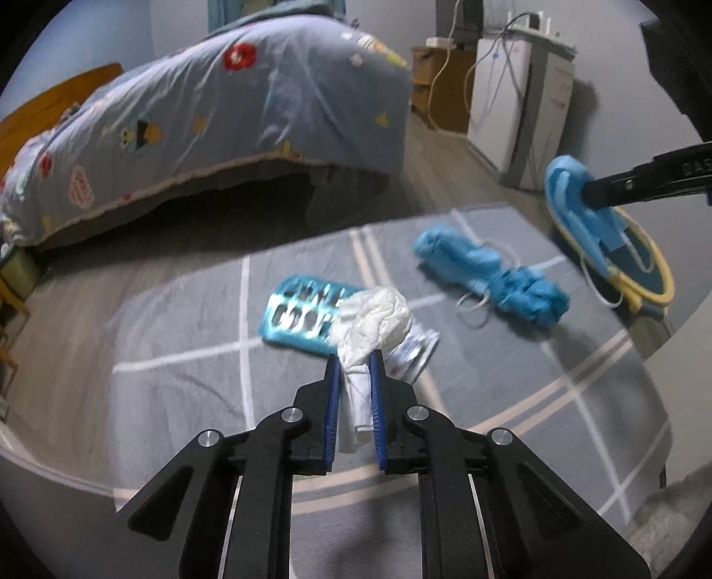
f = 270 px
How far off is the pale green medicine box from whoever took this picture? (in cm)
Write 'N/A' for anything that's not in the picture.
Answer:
N/A
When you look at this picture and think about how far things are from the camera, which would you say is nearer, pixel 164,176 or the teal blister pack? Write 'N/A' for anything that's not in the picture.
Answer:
the teal blister pack
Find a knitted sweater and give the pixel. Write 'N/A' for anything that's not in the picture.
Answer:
N/A
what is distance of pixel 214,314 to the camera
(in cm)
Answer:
around 22.7 cm
